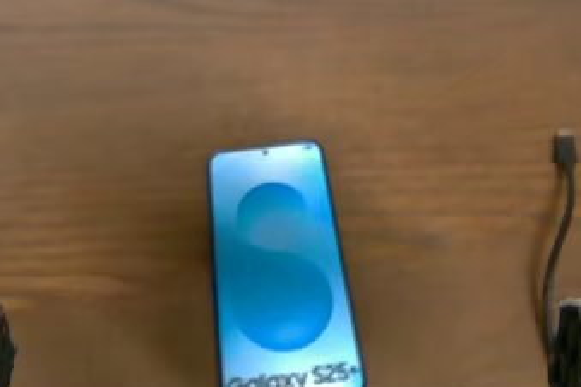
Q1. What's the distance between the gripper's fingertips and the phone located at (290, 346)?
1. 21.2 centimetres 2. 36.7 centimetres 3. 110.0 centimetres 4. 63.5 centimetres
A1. 1

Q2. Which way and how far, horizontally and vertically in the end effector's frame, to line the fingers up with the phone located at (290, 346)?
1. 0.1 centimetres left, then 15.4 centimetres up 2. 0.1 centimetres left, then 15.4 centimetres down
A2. 2

